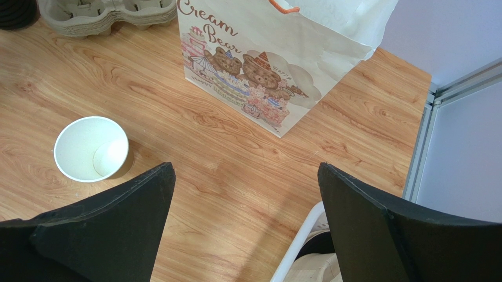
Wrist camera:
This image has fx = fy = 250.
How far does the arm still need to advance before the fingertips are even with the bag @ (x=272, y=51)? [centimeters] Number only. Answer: 16.9
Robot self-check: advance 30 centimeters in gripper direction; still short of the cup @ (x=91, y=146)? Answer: No
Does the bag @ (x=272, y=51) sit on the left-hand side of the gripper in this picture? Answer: No
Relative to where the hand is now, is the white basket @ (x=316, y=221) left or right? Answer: right
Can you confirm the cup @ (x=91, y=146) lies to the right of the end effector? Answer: No
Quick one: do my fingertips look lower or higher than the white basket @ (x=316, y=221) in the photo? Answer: Higher
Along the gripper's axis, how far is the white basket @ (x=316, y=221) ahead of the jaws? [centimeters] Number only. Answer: 5.1
